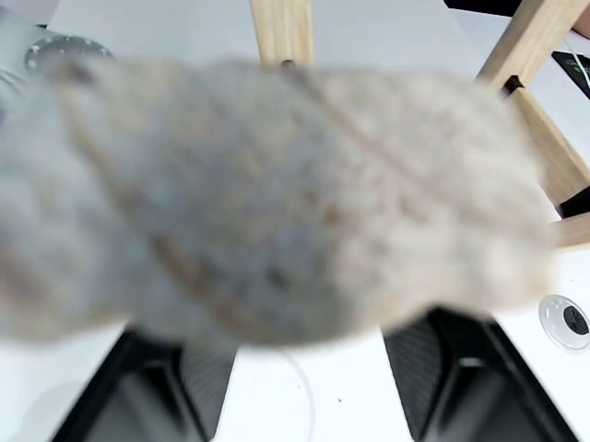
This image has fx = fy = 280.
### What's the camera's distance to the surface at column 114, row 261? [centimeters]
6.9 centimeters.

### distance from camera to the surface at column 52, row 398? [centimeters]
19.4 centimeters.

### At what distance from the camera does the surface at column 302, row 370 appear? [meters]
0.219 meters, roughly.

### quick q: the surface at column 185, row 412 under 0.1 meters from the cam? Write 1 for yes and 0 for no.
1

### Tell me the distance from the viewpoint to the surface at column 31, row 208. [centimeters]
Looks like 7.7 centimeters.

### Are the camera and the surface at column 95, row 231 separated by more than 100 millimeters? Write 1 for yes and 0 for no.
0

